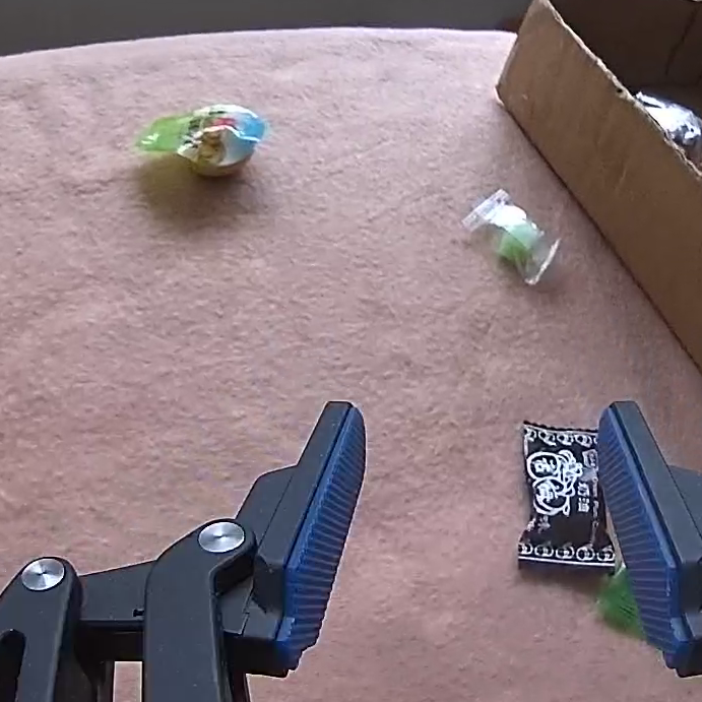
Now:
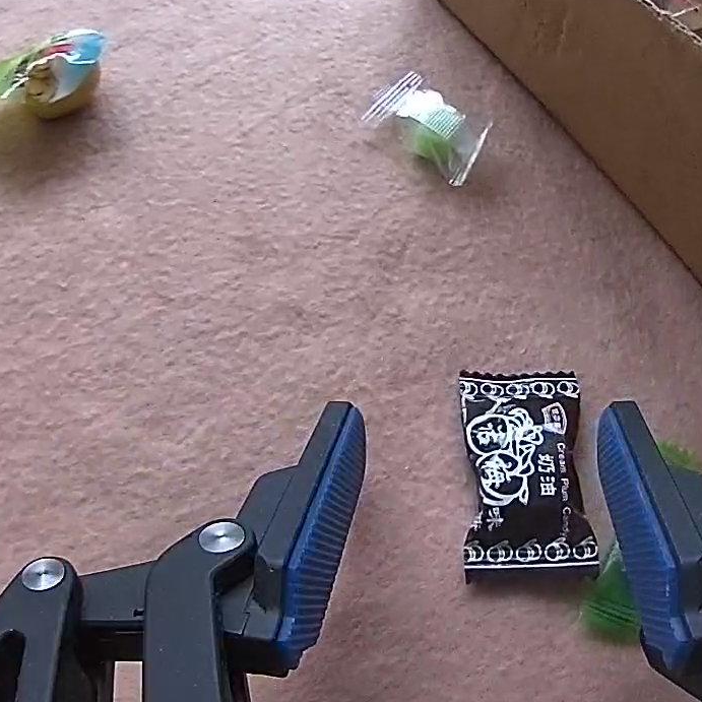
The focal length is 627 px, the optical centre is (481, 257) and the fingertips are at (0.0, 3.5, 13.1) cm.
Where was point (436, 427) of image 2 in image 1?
[503, 458]
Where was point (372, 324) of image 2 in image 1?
[462, 378]
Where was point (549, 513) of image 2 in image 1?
[583, 525]
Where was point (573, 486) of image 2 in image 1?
[601, 507]
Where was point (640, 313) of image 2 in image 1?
[658, 395]
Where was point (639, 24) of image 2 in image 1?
[680, 177]
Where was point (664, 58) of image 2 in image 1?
[695, 204]
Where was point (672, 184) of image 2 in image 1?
[691, 299]
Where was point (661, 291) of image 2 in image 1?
[676, 381]
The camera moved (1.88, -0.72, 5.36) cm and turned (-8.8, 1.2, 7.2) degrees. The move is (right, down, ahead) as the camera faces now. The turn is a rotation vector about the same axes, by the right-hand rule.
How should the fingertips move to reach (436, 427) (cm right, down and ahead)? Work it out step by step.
Same point in image 1: (503, 458)
Lens distortion: small
Without the rotation = (503, 458) rotated by (8.8, -1.2, -7.2) degrees = (508, 353)
Parallax in y = 353 - 427 = -74 px
Pixels from centre = 353 - 257 = 96 px
Depth = (focal length * move down - pixels from centre * move ahead) / parallax = (627 * (-0.72) - 96 * 5.36) / (-74) = (-451.44 - 514.56) / (-74) = -966 / (-74) = 13.1 cm
Right of the camera ≈ -1.0 cm
Down from the camera ≈ 3.7 cm
From the fingertips = (right, down, depth) - fingertips = (-1.0, 3.7, 13.1) - (0.0, 3.5, 13.1) = (-1.0, 0.2, 0.0) cm
Would the fingertips close on that exact spot? yes
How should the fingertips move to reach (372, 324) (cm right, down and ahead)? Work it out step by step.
Same point in image 1: (462, 378)
Lens distortion: small
Without the rotation = (462, 378) rotated by (8.8, -1.2, -7.2) degrees = (458, 283)
Parallax in x = 458 - 372 = 86 px
Pixels from centre = 458 - 481 = -23 px
Depth = (focal length * move right - pixels from centre * move ahead) / parallax = (627 * 1.88 - (-23) * 5.36) / 86 = (1178.76 - (-123.28)) / 86 = 1302.04 / 86 = 15.1 cm
Right of the camera = (x - centre x) * depth / focal length = (372 - 481) * 15.1 / 627 = -2.6 cm
Down from the camera = (y - centre y) * depth / focal length = (324 - 257) * 15.1 / 627 = 1.6 cm
From the fingertips = (right, down, depth) - fingertips = (-2.6, 1.6, 15.1) - (0.0, 3.5, 13.1) = (-2.6, -1.9, 2.0) cm
Would the fingertips close on that exact spot? no
